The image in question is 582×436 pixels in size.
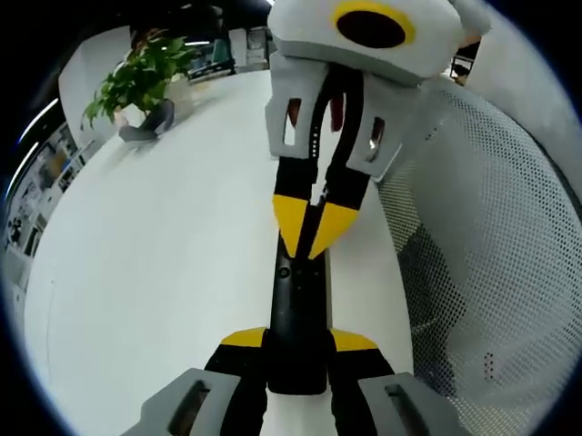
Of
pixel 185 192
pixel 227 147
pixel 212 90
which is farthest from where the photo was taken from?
pixel 212 90

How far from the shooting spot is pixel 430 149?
0.17 metres

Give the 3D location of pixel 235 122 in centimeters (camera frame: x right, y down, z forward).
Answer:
(-13.5, -23.1, 33.2)

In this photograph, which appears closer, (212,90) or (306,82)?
(306,82)

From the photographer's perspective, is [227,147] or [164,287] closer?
[164,287]

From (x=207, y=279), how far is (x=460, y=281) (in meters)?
0.25

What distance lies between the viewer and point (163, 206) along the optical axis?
199 millimetres

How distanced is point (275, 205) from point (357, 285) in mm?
89

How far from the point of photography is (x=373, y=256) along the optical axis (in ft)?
0.52

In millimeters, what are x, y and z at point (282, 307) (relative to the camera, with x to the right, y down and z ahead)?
(-13, 52, 128)

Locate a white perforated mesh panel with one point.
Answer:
(491, 254)

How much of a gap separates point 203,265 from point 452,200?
0.25 metres

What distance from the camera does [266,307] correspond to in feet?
0.45

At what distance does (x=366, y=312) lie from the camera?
0.13 m

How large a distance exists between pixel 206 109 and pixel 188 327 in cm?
56.0

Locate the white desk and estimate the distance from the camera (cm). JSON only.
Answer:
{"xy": [155, 272], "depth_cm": 14.9}

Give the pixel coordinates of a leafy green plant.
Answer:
(141, 77)

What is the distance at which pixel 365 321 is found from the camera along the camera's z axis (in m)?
0.13

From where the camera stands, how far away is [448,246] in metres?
0.16

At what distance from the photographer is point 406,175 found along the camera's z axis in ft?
0.68
